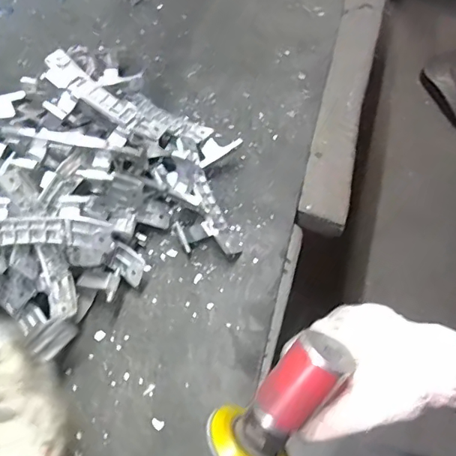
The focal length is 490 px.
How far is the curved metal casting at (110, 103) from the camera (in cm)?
56.5
